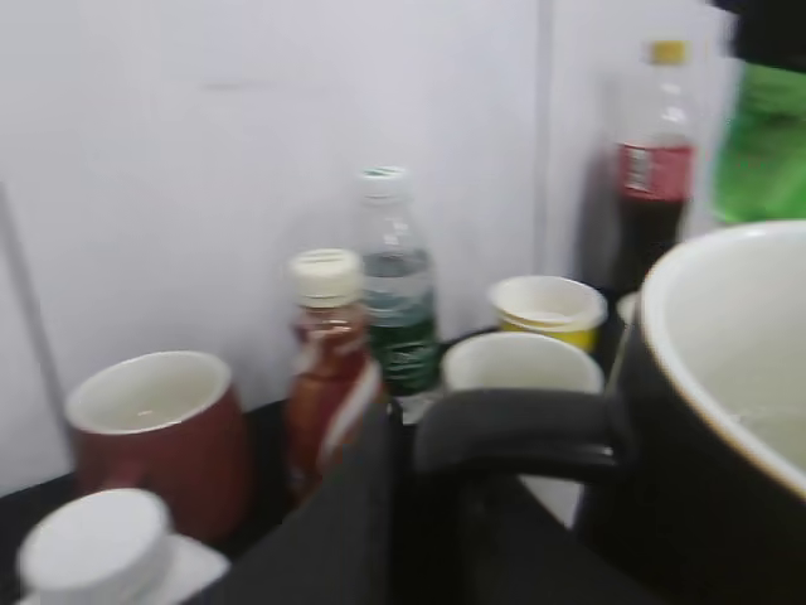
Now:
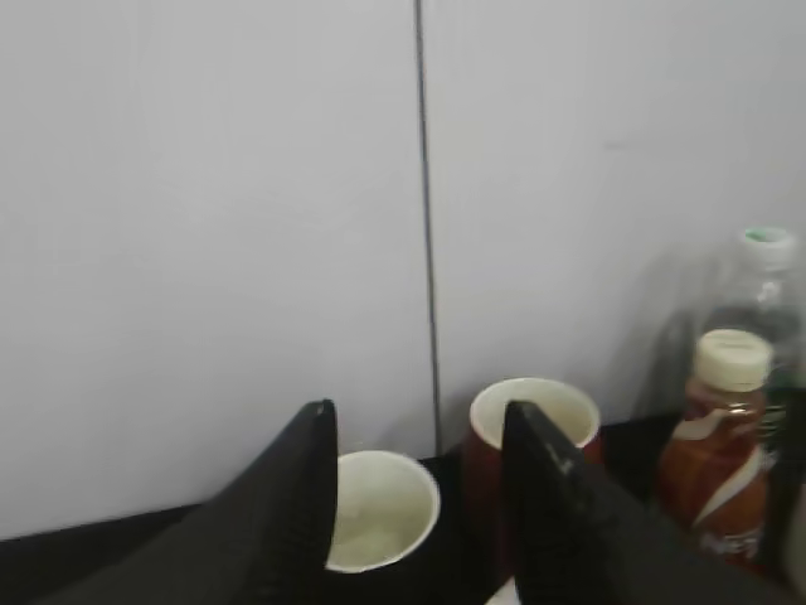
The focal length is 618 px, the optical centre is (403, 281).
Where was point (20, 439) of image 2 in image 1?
out of view
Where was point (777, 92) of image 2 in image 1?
[473, 103]
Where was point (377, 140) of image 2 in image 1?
[16, 129]
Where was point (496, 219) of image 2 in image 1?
[196, 231]
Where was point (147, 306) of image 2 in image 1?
out of view
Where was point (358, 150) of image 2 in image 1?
out of view
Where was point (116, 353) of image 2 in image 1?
out of view
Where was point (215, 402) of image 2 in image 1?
out of view
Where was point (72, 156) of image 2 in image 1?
out of view
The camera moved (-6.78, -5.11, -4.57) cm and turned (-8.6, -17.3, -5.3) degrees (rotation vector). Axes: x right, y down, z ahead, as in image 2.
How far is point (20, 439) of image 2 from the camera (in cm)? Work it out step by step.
Match in image 1: out of view, so can't triangulate
Depth by eye ~ 41.9 cm
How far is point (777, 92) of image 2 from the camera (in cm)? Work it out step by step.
Match in image 1: (473, 103)
Lens distortion: small
Without the rotation = (473, 103) rotated by (8.6, 17.3, 5.3) degrees = (710, -8)
Disparity in y = -8 - 92 = -100 px
Pixels from centre = -8 - 281 = -289 px
Depth = (focal length * move down - pixels from centre * move ahead) / disparity = (618 * (-5.11) - (-289) * (-4.57)) / (-100) = (-3157.98 - 1320.73) / (-100) = -4478.71 / (-100) = 44.8 cm
